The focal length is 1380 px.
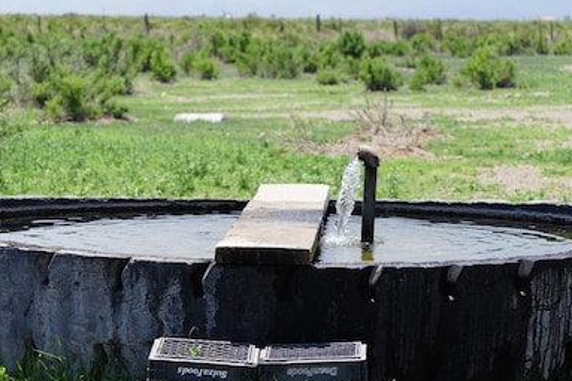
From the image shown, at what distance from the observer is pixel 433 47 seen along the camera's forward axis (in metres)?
67.1

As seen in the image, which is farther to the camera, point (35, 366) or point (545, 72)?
point (545, 72)

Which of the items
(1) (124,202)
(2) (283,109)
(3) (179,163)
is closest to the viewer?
(1) (124,202)

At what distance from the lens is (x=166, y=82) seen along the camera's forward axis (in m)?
43.0

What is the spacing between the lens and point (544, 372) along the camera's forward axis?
7.23 m

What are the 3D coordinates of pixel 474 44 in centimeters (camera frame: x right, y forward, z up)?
(889, 6498, 692)

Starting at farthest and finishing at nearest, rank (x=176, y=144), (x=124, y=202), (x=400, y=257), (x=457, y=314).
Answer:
(x=176, y=144) → (x=124, y=202) → (x=400, y=257) → (x=457, y=314)

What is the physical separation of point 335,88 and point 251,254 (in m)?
32.0

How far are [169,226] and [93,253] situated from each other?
118 inches

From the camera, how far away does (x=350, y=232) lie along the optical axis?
32.7 feet

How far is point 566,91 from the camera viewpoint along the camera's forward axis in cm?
3453

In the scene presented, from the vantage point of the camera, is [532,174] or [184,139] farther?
[184,139]

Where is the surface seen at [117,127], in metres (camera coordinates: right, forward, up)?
(-3.18, 25.99, 1.18)

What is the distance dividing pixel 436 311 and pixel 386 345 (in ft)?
1.02

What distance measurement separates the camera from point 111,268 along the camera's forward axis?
23.2 ft

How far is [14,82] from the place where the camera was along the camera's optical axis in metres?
31.8

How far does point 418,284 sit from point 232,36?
54.3 m

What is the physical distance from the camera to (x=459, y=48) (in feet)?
202

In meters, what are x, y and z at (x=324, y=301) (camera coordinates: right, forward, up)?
(0.20, 6.96, -0.56)

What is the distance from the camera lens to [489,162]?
19495mm

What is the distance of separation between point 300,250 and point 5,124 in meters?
16.8

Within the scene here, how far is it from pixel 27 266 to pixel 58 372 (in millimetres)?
583

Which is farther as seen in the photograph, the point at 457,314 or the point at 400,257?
the point at 400,257
